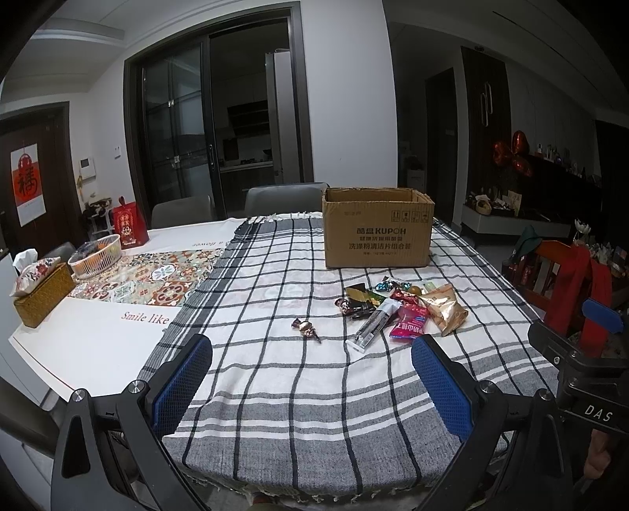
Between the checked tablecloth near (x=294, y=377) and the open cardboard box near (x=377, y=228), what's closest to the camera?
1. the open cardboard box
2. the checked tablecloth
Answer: 2. the checked tablecloth
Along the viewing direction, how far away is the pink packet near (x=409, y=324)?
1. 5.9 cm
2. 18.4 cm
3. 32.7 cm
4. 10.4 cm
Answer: 3. 32.7 cm
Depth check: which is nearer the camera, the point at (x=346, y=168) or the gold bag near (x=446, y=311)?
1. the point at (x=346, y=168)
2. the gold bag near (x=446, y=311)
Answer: 2. the gold bag near (x=446, y=311)
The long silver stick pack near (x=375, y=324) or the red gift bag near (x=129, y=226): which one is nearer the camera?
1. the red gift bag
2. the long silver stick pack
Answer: 2. the long silver stick pack
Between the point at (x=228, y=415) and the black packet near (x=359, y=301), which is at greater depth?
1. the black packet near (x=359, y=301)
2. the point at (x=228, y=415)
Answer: 1. the black packet near (x=359, y=301)
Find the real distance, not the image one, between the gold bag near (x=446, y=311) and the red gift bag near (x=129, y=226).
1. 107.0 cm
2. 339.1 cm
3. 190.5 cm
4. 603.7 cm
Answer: 1. 107.0 cm
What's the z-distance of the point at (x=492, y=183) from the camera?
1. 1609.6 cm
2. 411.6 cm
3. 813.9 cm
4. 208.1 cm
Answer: 4. 208.1 cm
